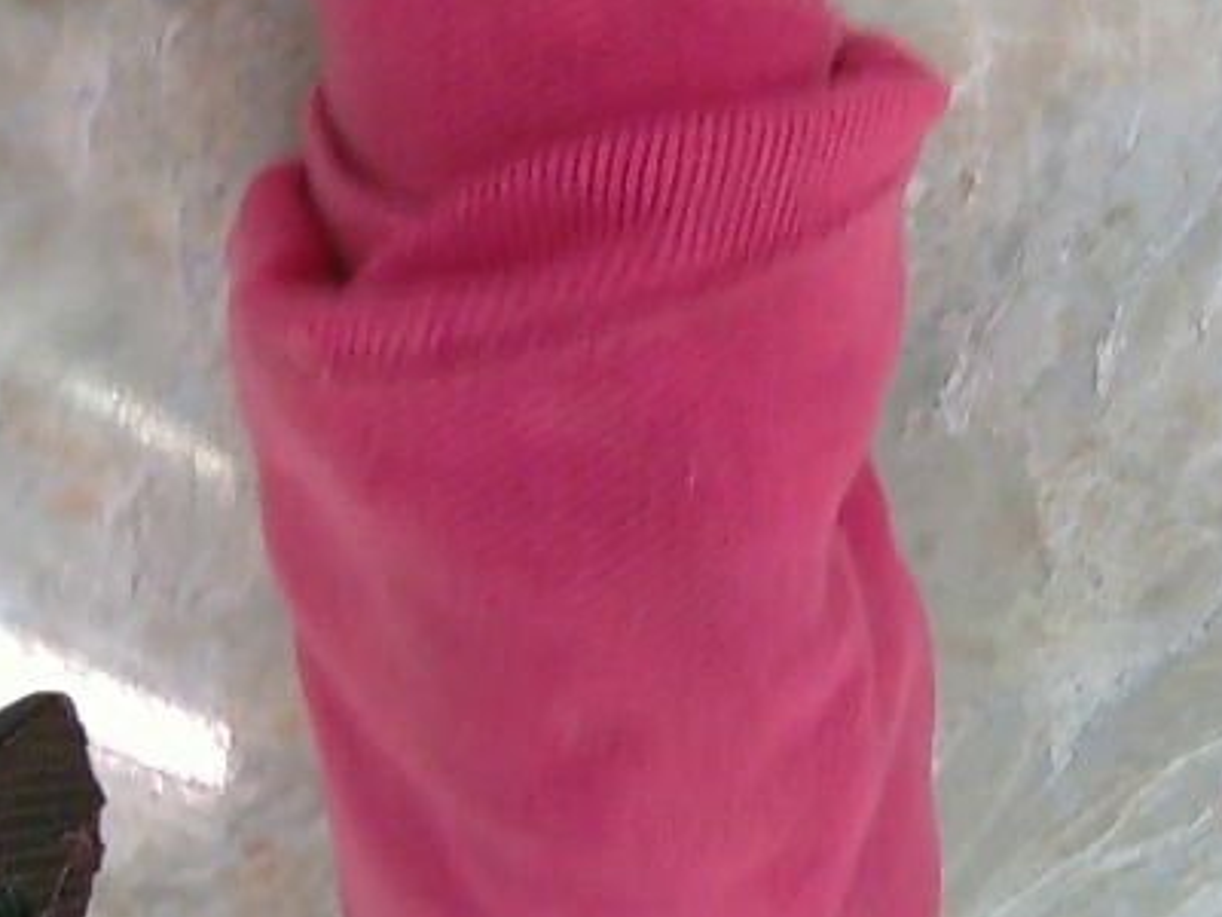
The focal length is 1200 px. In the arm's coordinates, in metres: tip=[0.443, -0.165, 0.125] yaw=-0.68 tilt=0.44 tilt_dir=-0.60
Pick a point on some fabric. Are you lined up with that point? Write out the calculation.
Fabric: at (566, 285)
Going straight down, the gripper lands at: (596, 646)
Offset right in the image ≈ 0.001 m
Offset up in the image ≈ 0.033 m
Image right, in the arm's axes = (cos(yaw), sin(yaw)) = (cos(-0.68), sin(-0.68)) = (0.778, -0.629)
Image up, in the arm's axes = (-sin(yaw), cos(yaw)) = (0.629, 0.778)
Move = offset right * image right + offset up * image up = 0.001 * (0.778, -0.629) + 0.033 * (0.629, 0.778) = (0.022, 0.025) m
Goal = tip + move = (0.443, -0.165) + (0.022, 0.025) = (0.465, -0.140) m
Length of the move = sqrt(0.022^2 + 0.025^2) = 0.033 m
Lined up (within 0.02 m)? 0.033 >= 0.02, so no
